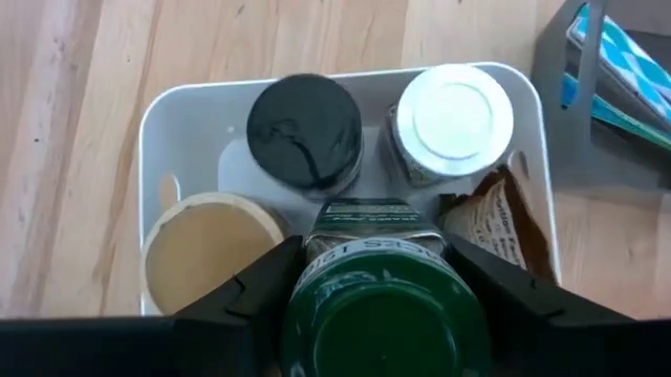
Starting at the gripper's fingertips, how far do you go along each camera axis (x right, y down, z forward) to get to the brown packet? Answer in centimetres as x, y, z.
(5.7, -0.4, 2.8)
